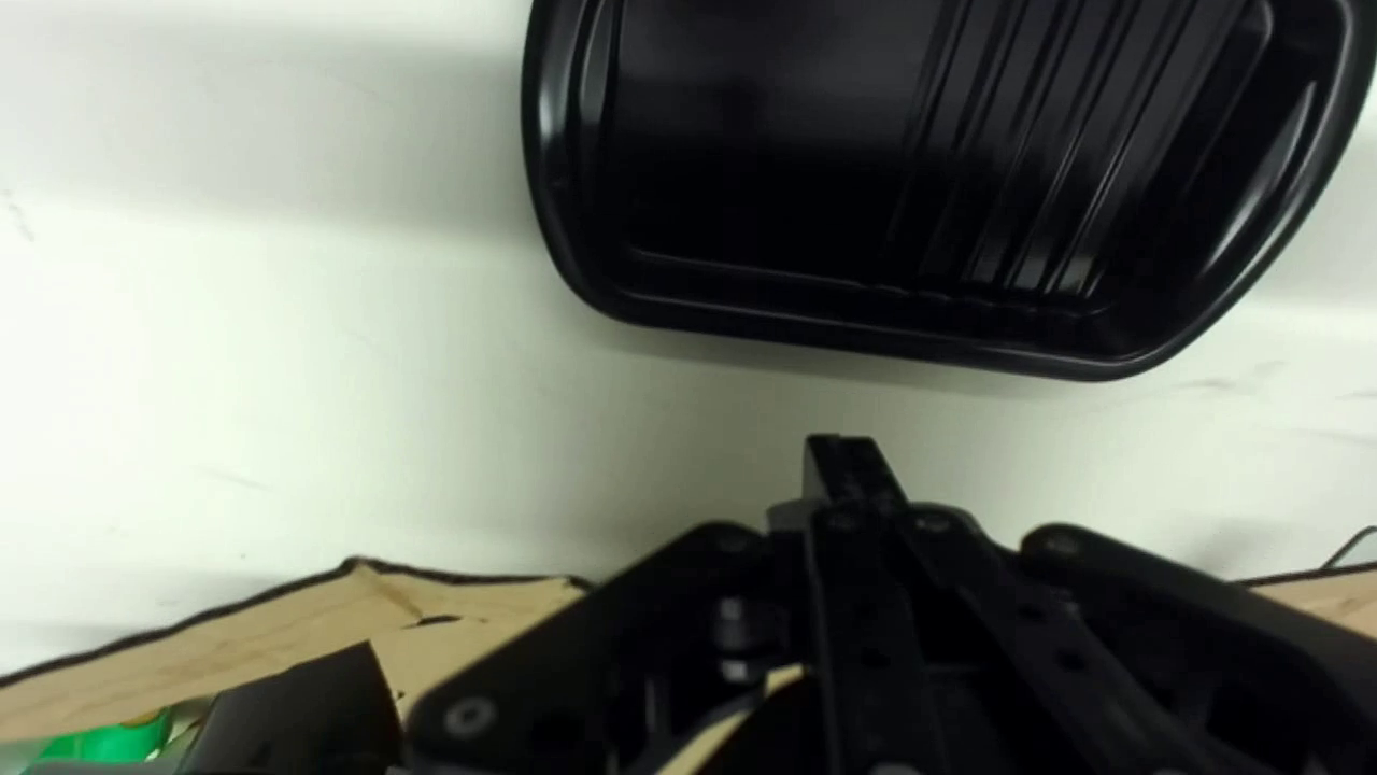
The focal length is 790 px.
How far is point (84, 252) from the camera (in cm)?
29.5
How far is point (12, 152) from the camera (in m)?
0.272
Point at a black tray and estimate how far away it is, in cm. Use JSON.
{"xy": [992, 184], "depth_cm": 28.3}
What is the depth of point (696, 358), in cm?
32.7
